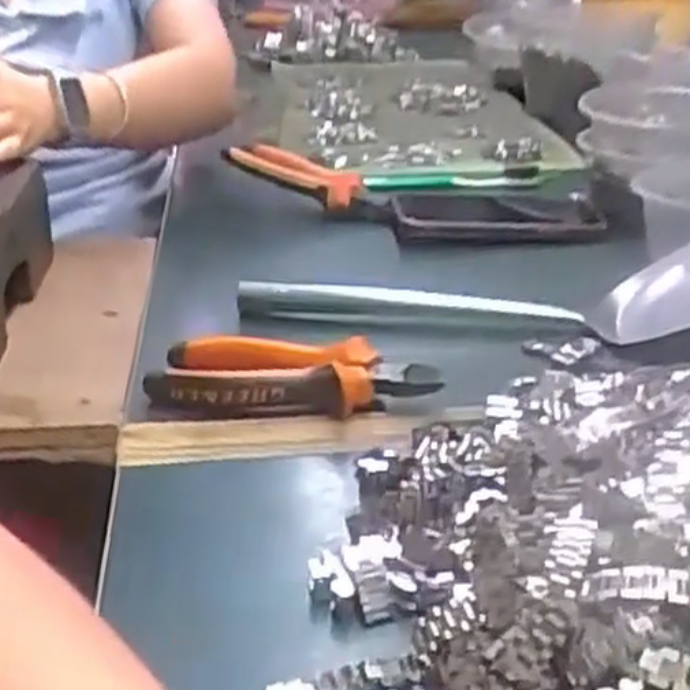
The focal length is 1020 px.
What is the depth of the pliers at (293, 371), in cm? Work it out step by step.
Opposite edges: (142, 379), (444, 382)
True size across the view: about 15.8 cm
Size in pixels = sqrt((444 - 142)^2 + (382 - 379)^2) = 302 px
Depth = focal length * true size / size in pixels = 1020 * 15.8 / 302 = 53.4 cm
